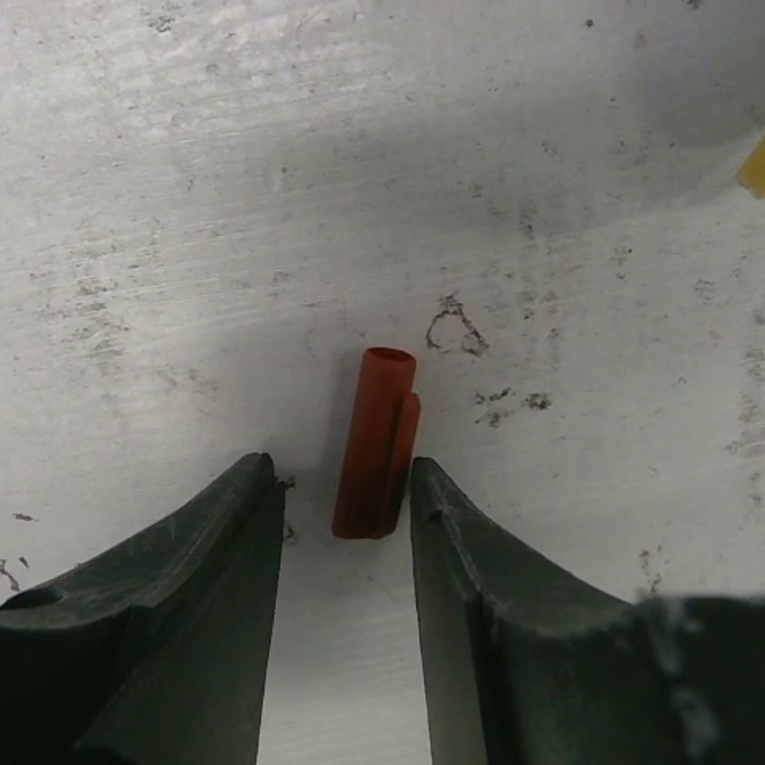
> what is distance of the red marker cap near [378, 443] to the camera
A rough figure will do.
0.14m.
